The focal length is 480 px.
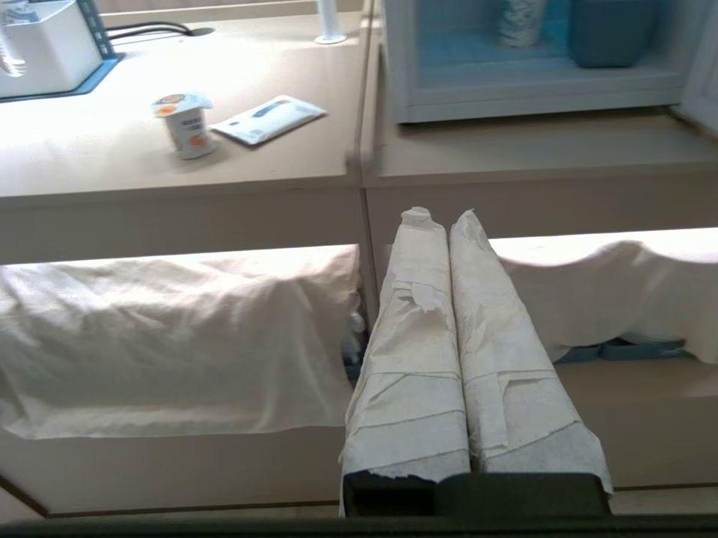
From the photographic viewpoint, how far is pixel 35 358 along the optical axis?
949 mm

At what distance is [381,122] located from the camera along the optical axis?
62.2 centimetres

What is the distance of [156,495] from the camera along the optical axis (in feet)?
3.643

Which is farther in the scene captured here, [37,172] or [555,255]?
[555,255]

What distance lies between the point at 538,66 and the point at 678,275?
424 millimetres

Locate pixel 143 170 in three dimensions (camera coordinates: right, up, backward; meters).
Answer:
(-0.251, 0.116, -0.594)

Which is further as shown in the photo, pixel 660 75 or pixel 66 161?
pixel 66 161

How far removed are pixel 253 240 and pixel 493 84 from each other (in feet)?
1.136

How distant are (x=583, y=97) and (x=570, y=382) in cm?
53.3

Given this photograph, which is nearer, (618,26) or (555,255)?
(618,26)

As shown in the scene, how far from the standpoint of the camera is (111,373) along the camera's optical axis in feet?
3.094

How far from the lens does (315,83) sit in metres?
0.755

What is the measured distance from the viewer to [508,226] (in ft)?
1.906

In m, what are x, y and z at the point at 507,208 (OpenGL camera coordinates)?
(0.175, 0.071, -0.561)

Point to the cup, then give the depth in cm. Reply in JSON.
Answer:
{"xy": [185, 123], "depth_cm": 57.6}

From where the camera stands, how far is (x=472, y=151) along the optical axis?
1.819 feet

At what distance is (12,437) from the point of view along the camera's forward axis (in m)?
0.964

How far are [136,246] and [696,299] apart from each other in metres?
0.851
